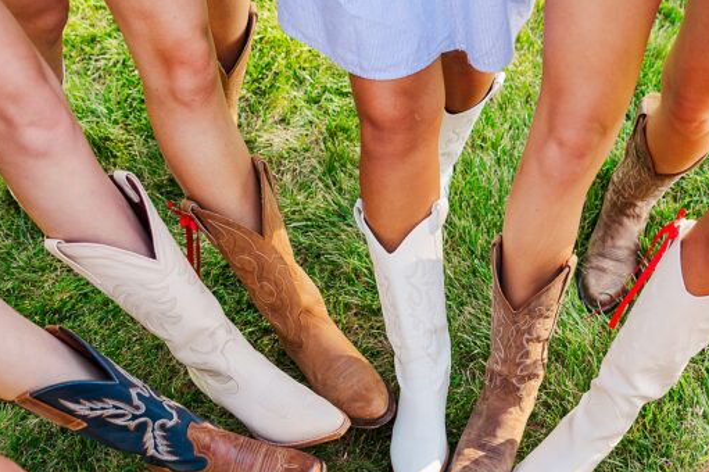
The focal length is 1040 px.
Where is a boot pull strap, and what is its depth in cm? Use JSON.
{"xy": [648, 264], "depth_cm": 112.3}
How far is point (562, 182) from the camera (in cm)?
85.4
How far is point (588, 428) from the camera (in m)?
1.00
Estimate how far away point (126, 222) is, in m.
0.86
